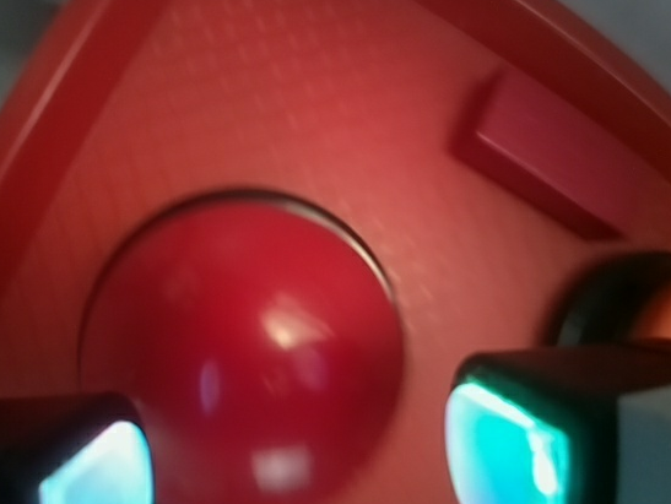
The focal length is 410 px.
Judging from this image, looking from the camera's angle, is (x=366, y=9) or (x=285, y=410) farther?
(x=366, y=9)

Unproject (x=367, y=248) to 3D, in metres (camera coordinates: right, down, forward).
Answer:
(0.010, -0.001, 0.125)

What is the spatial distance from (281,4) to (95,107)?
0.07 metres

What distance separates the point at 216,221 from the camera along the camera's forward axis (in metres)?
0.09

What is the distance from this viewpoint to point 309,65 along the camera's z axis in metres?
0.13

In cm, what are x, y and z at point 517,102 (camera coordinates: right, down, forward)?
(5.5, -4.6, 12.6)

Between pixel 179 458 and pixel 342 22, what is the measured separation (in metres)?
0.13

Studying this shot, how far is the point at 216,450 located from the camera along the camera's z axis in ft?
0.27

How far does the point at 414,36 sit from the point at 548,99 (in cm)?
4.8

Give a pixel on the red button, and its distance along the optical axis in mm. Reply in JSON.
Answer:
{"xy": [252, 370], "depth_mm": 83}

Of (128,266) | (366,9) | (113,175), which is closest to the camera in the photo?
(128,266)

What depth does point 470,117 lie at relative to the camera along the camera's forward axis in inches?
5.22

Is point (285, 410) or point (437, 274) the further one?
point (437, 274)

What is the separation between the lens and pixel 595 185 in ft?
0.43

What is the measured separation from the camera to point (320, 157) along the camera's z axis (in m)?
0.12

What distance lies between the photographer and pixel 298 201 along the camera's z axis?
0.400 ft

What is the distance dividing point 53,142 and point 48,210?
20mm

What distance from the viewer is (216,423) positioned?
8.1 centimetres
